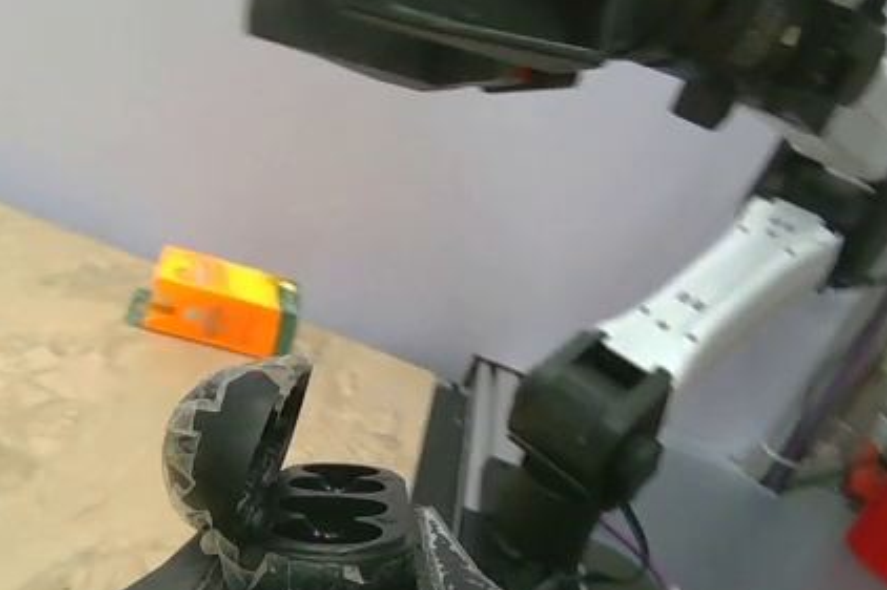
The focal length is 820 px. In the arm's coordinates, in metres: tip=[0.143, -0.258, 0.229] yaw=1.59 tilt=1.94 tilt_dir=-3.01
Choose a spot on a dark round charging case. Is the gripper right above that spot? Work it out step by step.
Dark round charging case: pixel (320, 551)
Spot straight below the gripper: below the image
Error right in the image ≈ -0.006 m
Error up in the image ≈ -0.034 m, ignoring height (the point only appears above the landing spot because of the viewpoint)
Image right, in the arm's axes = (cos(yaw), sin(yaw)) = (cos(1.59), sin(1.59)) = (-0.019, 1.000)
Image up, in the arm's axes = (-sin(yaw), cos(yaw)) = (-1.000, -0.019)
Move = error right · image right + error up · image up = -0.006 · (-0.019, 1.000) + (-0.034) · (-1.000, -0.019) = (0.034, -0.005) m
New position = tip + move = (0.143, -0.258) + (0.034, -0.005) = (0.177, -0.263) m
Length of the move = √(0.034² + (-0.005)²) = 0.034 m
Lined up (within 0.02 m)? 0.034 ≥ 0.02, so no
